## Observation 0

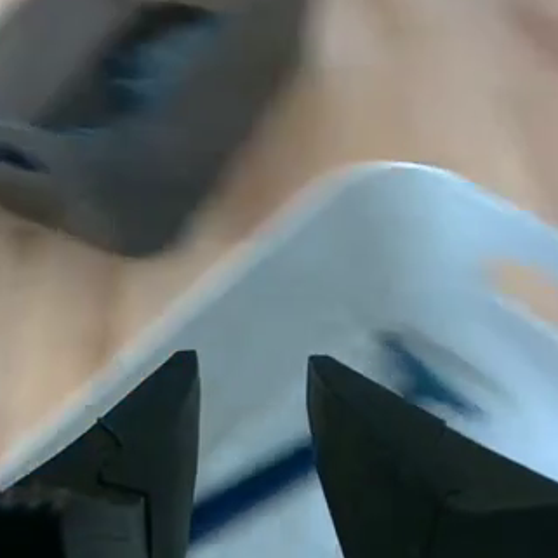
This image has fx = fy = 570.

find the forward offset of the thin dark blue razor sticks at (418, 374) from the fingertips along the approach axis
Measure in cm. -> 7.6 cm
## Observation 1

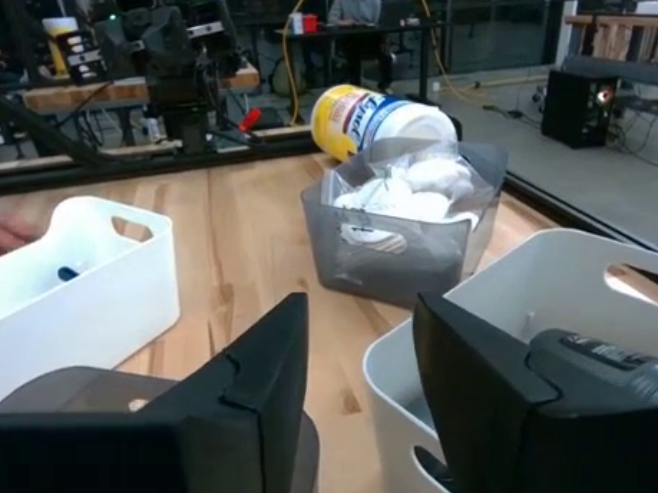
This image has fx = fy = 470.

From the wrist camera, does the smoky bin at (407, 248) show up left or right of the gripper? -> right
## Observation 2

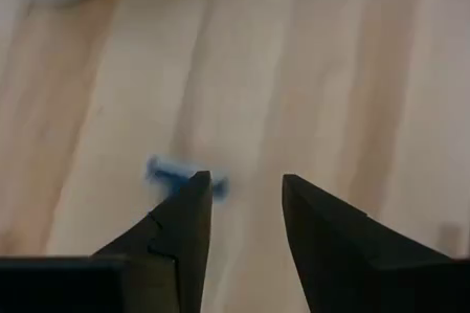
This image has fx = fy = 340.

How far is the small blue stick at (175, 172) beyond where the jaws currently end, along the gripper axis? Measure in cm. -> 5.4 cm
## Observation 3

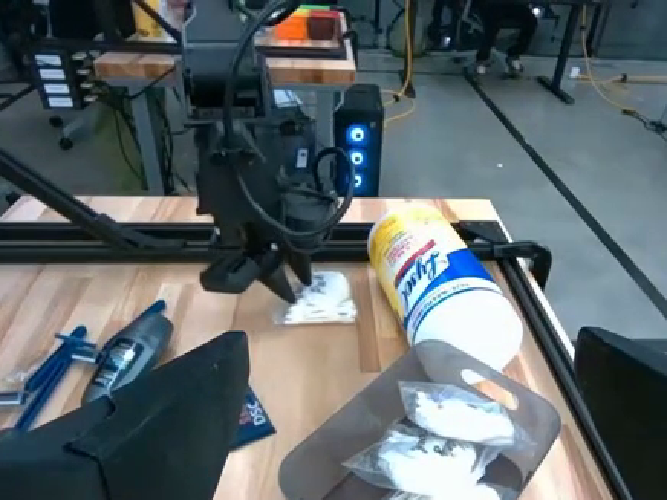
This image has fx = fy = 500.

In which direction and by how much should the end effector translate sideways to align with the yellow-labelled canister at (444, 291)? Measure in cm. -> 5.4 cm to the right
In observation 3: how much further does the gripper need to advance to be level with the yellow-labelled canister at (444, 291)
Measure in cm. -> 35.1 cm
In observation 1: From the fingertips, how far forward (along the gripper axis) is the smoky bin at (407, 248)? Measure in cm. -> 22.3 cm
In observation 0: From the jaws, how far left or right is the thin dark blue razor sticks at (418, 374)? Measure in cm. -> 6.5 cm to the right
